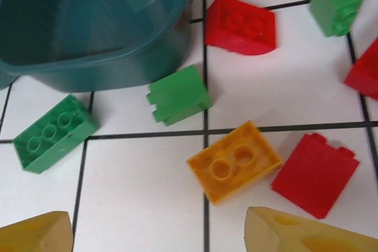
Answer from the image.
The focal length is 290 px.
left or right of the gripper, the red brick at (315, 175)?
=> right
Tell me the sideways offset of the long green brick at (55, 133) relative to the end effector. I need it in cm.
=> left: 8
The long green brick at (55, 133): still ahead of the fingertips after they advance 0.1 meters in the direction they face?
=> yes
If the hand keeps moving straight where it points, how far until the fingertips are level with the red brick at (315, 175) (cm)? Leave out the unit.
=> 6
